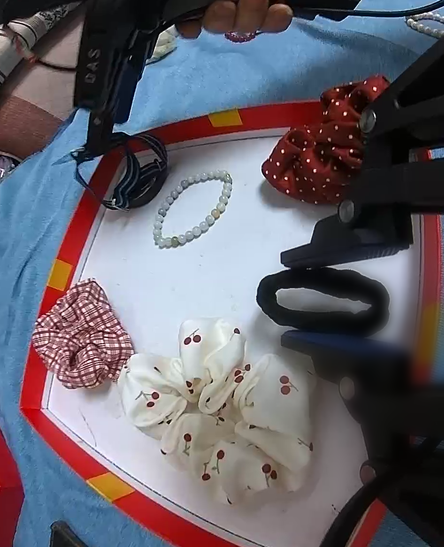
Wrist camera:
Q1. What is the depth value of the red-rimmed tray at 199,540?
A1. 10.6 cm

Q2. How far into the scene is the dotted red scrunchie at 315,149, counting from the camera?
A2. 14.5 cm

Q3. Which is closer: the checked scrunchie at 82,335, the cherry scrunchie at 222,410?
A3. The cherry scrunchie

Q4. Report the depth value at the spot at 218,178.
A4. 20.4 cm

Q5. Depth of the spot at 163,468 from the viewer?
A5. 14.4 cm

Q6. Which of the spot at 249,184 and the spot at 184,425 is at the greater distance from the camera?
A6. The spot at 249,184

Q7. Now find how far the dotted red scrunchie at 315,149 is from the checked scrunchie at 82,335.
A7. 17.8 cm

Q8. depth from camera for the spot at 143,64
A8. 19.7 cm

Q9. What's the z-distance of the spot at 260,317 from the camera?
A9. 15.3 cm

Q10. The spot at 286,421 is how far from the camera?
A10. 10.2 cm

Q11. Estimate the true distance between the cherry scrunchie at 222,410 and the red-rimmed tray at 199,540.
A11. 7.9 cm

